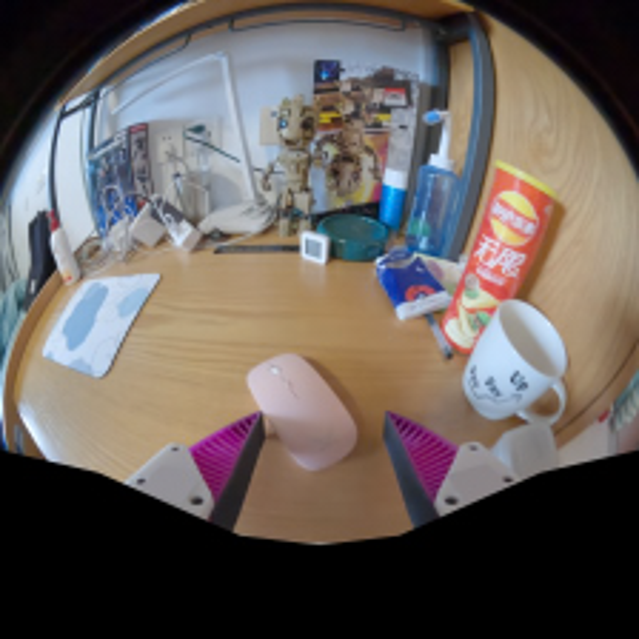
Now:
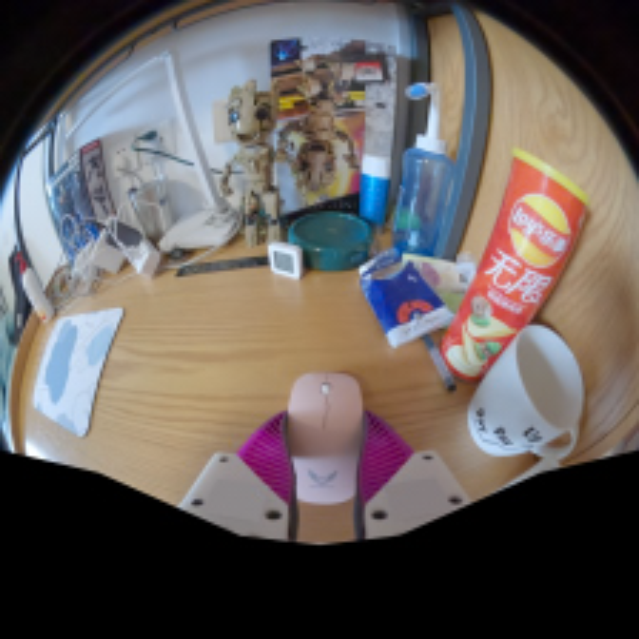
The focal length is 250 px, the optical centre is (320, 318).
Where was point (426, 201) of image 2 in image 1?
[435, 210]
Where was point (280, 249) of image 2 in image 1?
[311, 237]
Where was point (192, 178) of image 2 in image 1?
[234, 173]
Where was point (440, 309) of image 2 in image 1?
[442, 293]
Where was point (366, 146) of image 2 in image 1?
[388, 161]
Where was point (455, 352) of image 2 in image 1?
[451, 324]
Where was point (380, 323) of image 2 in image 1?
[391, 300]
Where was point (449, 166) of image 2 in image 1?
[456, 182]
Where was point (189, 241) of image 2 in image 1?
[228, 225]
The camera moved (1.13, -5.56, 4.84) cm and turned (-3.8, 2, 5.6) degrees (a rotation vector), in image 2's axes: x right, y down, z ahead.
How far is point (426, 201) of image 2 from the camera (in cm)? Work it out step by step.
In image 1: (435, 210)
Lens distortion: too large to triangulate
Estimated depth ≈ 27.9 cm
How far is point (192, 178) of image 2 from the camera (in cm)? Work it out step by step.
In image 1: (234, 173)
Lens distortion: too large to triangulate
Estimated depth ≈ 39.7 cm
